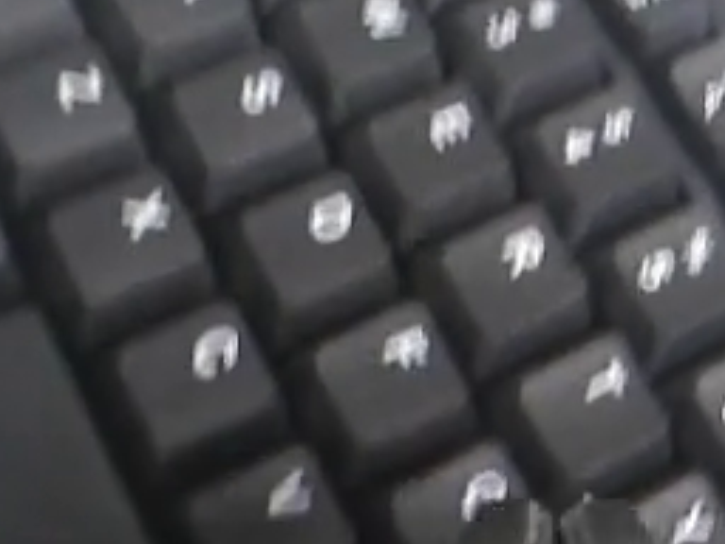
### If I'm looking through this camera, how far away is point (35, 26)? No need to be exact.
I'd say 0.18 metres.

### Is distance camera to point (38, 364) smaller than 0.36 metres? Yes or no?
Yes.

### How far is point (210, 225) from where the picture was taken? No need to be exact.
About 0.17 metres from the camera.

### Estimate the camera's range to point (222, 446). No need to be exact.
Estimated at 0.16 metres.

